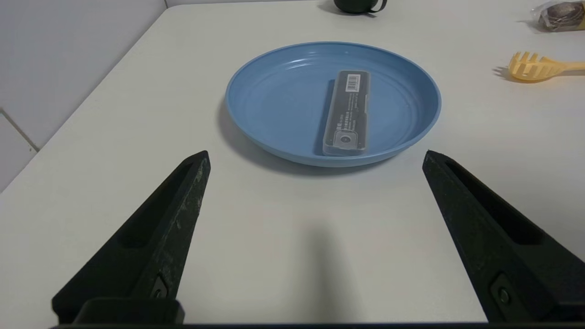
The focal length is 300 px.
The camera depth at pixel column 129, row 194 is 9.0 inches.
The camera depth at pixel column 299, row 221 is 8.1 inches.
The camera depth at pixel column 189, row 264 is 7.4 inches.
